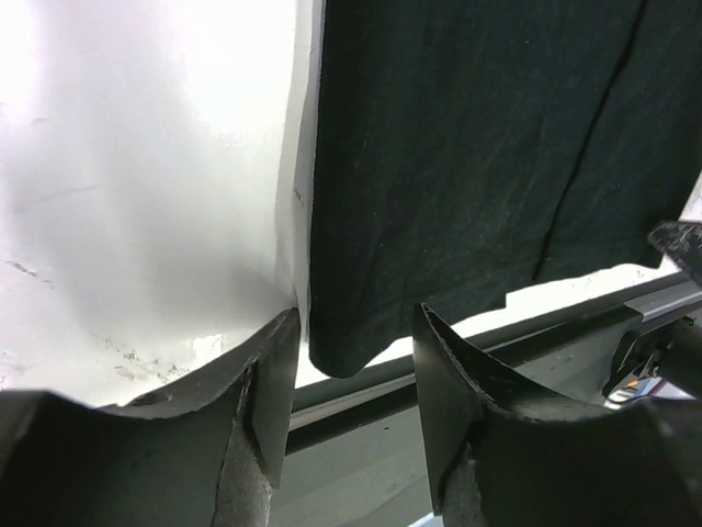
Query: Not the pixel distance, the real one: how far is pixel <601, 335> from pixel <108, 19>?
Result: 36 cm
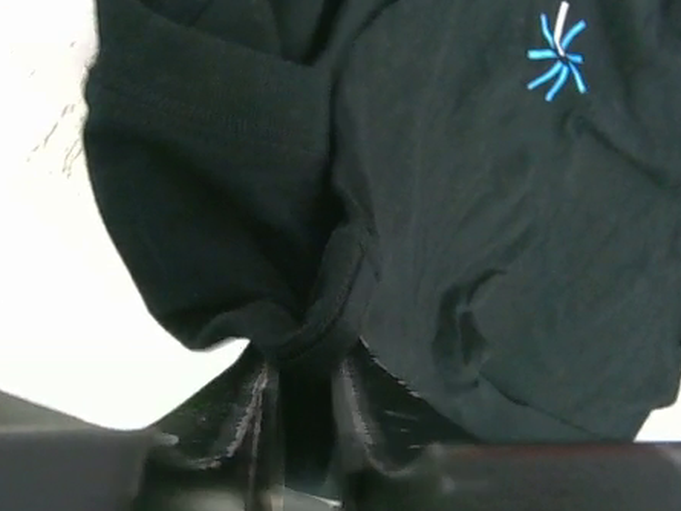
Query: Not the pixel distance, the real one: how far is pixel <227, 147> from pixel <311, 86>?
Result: 4 cm
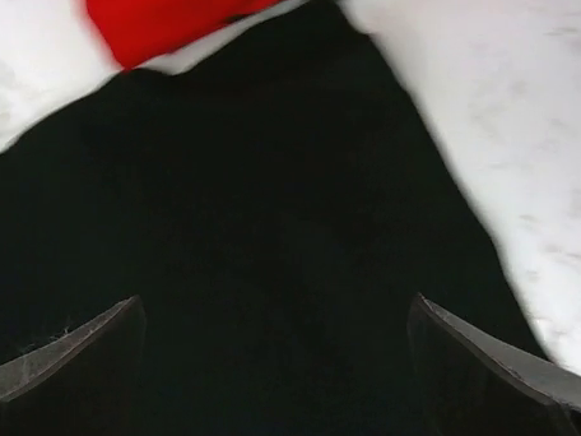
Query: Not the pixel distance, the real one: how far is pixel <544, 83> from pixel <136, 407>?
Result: 32 cm
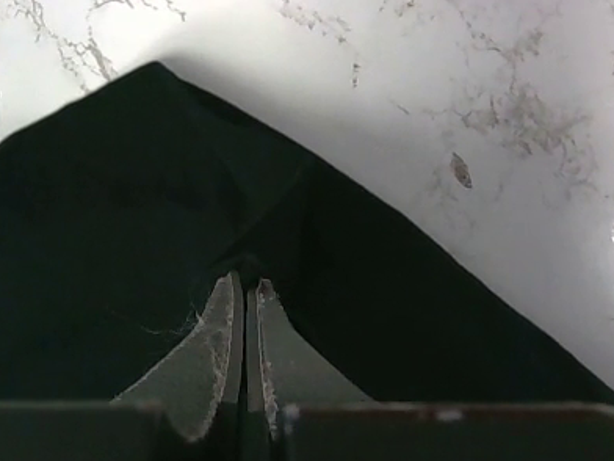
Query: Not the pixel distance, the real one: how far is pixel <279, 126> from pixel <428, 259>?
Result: 8 cm
